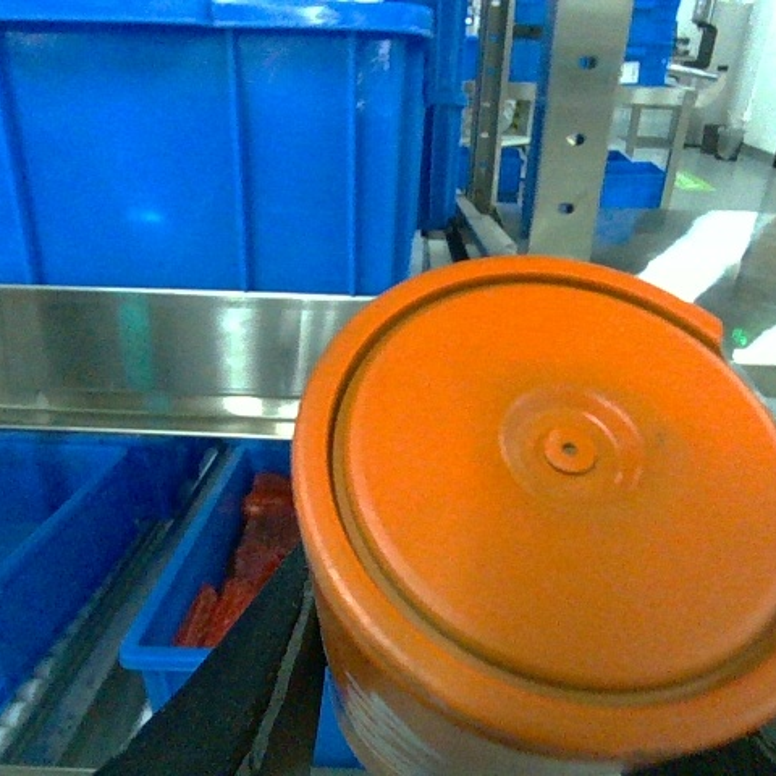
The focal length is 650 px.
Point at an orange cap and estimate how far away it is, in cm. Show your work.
Position in the image: (555, 510)
Endpoints: (337, 610), (773, 422)
Size in pixels = sqrt((773 - 337)^2 + (610 - 422)^2) = 475 px
Actual size: about 4.6 cm
Distance from the camera = focal length * actual size / size in pixels = 650 * 4.6 / 475 = 6.3 cm
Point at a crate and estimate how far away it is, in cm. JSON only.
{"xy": [170, 144], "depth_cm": 36.3}
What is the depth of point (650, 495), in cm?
6.2
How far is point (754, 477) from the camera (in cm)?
6.2
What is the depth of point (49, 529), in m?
0.837
